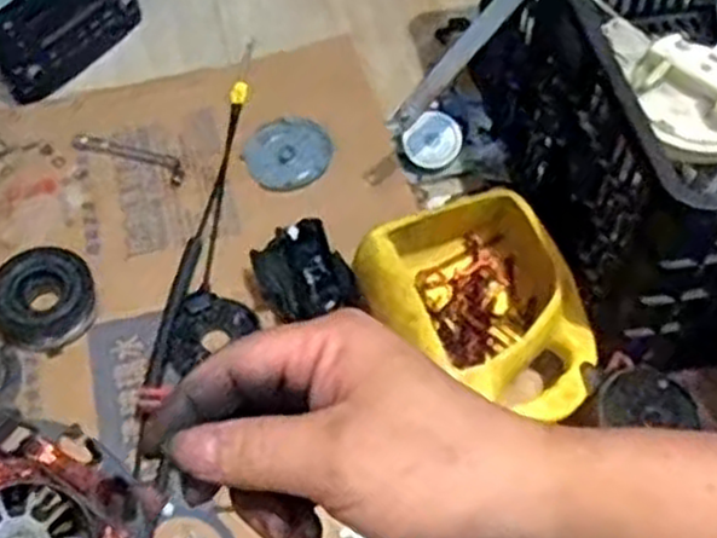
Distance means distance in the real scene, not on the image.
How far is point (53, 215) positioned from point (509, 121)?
0.526 metres

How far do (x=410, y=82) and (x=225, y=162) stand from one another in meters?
0.257

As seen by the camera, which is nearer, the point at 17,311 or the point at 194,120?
the point at 17,311

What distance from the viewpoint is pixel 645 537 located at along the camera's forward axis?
0.945ft

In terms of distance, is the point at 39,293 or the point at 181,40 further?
the point at 181,40

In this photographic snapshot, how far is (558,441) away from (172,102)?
0.907 m

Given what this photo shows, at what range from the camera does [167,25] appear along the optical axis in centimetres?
123.1

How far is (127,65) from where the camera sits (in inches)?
47.93

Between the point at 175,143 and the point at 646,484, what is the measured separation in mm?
866

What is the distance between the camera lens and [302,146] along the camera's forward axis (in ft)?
3.487

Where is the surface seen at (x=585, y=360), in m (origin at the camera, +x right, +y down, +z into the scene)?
(0.209, 0.085, 0.853)

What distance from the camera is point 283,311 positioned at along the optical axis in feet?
2.977

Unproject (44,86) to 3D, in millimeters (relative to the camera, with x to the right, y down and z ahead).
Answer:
(-388, -225, 1120)

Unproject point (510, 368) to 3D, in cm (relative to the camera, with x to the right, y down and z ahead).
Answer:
(13.8, 9.0, 83.9)

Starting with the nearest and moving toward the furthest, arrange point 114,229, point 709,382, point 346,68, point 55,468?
1. point 55,468
2. point 709,382
3. point 114,229
4. point 346,68

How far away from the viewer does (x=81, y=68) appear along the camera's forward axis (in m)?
1.158

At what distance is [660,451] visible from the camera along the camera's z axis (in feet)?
0.962

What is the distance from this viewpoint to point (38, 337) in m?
0.915

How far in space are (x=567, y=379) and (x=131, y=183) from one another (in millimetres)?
530

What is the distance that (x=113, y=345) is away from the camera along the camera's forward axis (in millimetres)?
923

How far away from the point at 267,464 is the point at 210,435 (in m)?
0.024

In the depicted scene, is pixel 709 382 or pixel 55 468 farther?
pixel 709 382

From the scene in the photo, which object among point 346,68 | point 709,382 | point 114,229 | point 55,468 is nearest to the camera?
point 55,468
